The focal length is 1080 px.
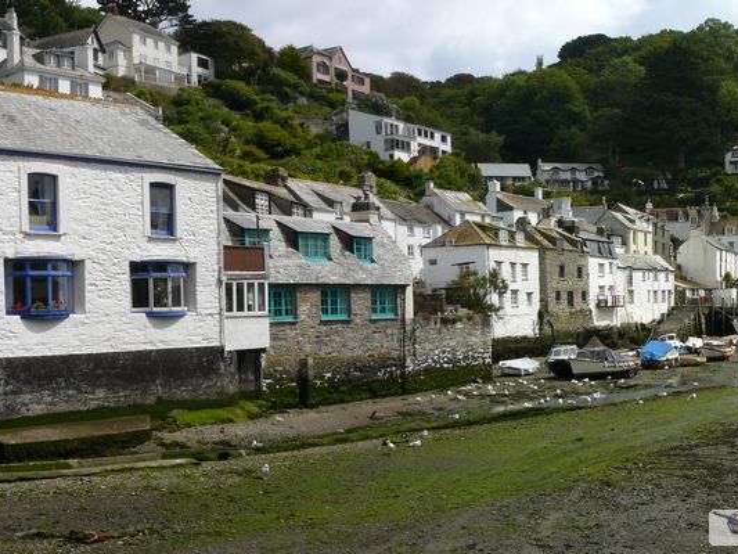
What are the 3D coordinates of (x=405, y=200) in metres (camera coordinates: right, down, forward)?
(2.43, -5.14, 72.37)

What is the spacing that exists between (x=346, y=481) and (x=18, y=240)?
10272 millimetres

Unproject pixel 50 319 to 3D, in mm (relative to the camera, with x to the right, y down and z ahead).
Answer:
(-7690, 1024, 26764)

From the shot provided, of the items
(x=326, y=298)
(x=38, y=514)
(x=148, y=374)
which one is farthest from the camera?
(x=326, y=298)

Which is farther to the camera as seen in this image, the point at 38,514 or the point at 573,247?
the point at 573,247

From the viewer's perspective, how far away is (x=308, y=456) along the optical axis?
25507mm

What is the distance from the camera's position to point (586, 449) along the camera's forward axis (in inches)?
1006

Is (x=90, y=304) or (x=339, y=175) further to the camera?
(x=339, y=175)

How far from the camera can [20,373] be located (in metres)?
26.1

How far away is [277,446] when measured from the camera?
26656 millimetres

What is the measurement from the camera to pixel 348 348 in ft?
116

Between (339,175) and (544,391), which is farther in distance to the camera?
(339,175)

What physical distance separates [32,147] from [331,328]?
38.5ft

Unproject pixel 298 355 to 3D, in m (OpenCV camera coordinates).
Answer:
(-2.15, 2.41, 33.46)

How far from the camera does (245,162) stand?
73006mm

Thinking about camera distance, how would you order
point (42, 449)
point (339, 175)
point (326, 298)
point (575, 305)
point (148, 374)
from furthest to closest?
point (339, 175) > point (575, 305) > point (326, 298) > point (148, 374) > point (42, 449)

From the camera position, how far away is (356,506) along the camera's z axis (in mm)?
19634

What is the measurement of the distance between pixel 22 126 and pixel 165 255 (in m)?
4.84

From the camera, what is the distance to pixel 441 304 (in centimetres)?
4421

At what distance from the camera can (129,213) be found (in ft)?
93.9

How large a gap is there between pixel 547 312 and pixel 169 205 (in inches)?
1301

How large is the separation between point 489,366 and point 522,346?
12.8 m

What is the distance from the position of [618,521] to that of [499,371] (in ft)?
94.4
